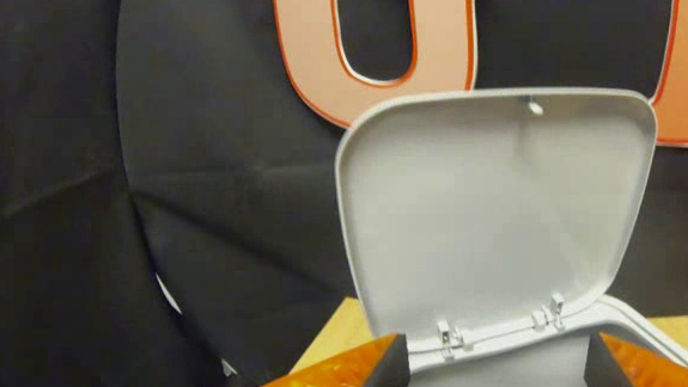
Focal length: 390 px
So how far away from us is the spot at pixel column 230, row 264 in this picture?
753mm
Farther one, the spot at pixel column 281, row 186 or the spot at pixel column 384, row 247?
The spot at pixel column 281, row 186
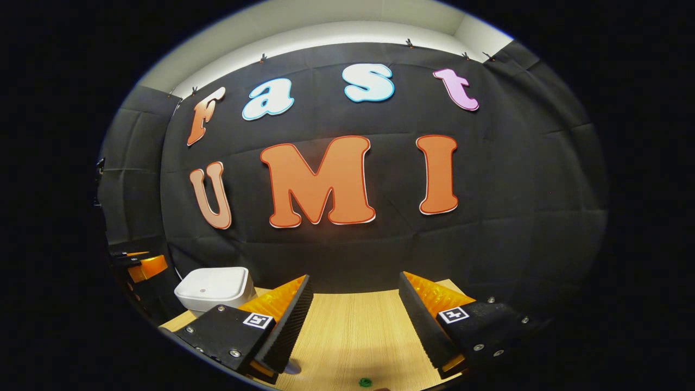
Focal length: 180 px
So how far away from us is the spot at pixel column 342, row 163 in this picture?
578mm
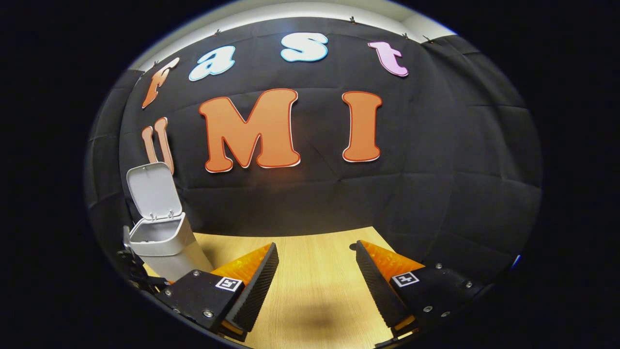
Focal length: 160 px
So how far away from us is the spot at pixel column 408, row 114 in this picture?
525mm
